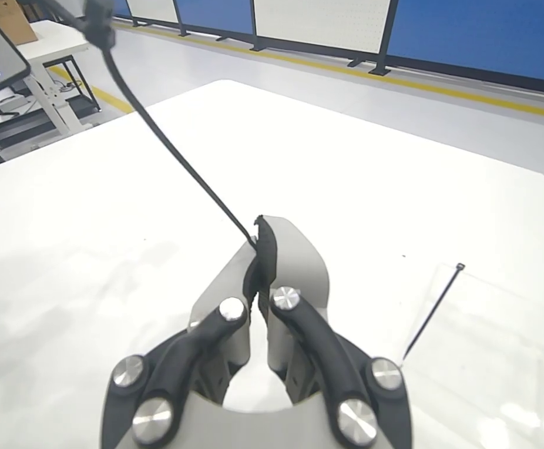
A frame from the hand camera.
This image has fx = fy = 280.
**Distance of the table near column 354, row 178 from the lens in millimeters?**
350 mm

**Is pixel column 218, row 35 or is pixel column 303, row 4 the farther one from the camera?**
Pixel column 218, row 35

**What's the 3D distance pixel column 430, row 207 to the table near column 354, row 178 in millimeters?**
94 mm

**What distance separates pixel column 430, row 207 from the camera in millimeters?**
307 mm

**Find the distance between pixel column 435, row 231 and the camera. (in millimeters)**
282 mm

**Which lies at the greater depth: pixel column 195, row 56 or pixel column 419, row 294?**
Pixel column 195, row 56

